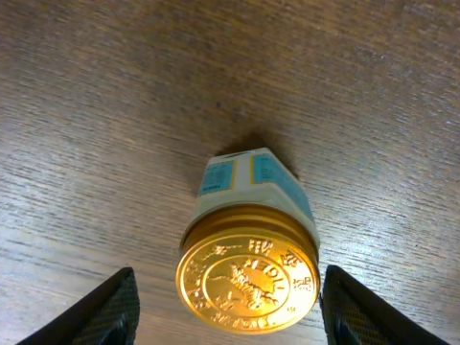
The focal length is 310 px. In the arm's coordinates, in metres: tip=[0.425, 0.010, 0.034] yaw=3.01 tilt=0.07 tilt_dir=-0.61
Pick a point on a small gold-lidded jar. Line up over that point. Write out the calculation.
Small gold-lidded jar: pixel (247, 271)
Going straight down, the gripper lands at: (229, 283)
Offset right in the picture: about 0.006 m
Offset up in the picture: about 0.015 m
Picture right, in the arm's axes = (cos(yaw), sin(yaw)) = (cos(3.01), sin(3.01)) = (-0.991, 0.131)
Picture up, in the arm's axes = (-sin(yaw), cos(yaw)) = (-0.131, -0.991)
Move = offset right * picture right + offset up * picture up = 0.006 * (-0.991, 0.131) + 0.015 * (-0.131, -0.991) = (-0.008, -0.014) m
Goal = tip + move = (0.425, 0.010) + (-0.008, -0.014) = (0.417, -0.004) m
Length of the move = sqrt((-0.008)^2 + (-0.014)^2) = 0.016 m
Lined up already (within 0.02 m)? 0.016 < 0.02, so yes
